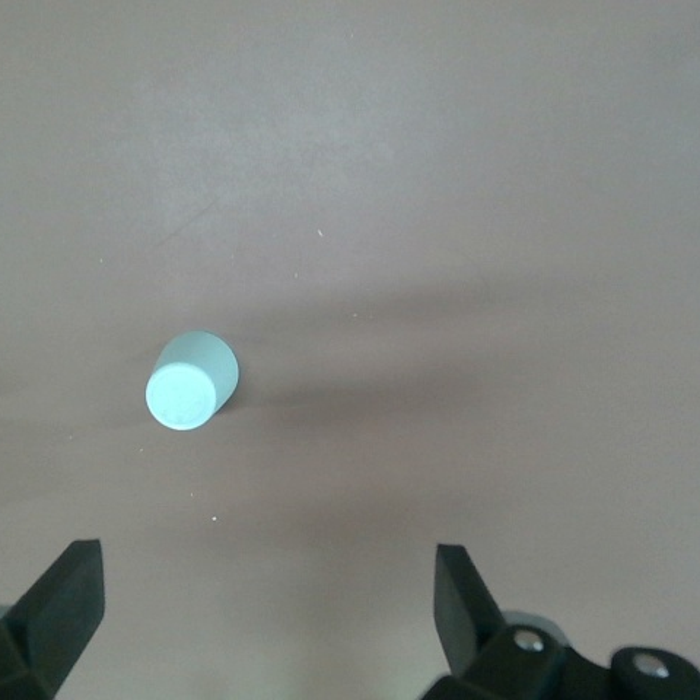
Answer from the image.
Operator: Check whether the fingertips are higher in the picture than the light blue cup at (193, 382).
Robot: no
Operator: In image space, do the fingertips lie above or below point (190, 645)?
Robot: above
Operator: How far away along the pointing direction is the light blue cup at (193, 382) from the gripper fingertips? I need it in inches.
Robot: 11.2in
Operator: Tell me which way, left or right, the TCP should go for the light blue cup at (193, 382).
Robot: left
